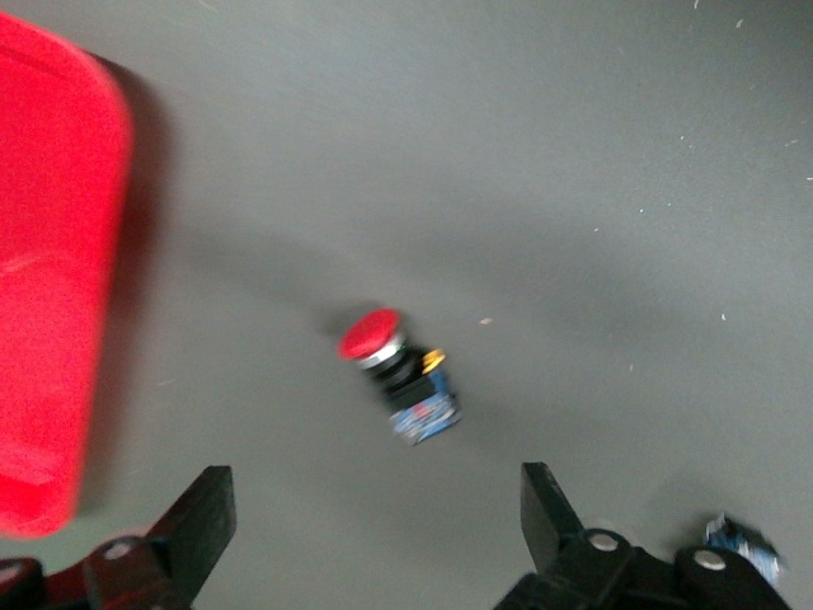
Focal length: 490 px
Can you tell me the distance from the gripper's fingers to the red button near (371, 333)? 0.127 m
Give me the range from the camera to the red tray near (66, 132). 0.268 m
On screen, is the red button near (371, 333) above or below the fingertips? above
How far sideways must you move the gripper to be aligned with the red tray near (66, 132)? 0.178 m left
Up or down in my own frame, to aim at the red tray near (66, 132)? up
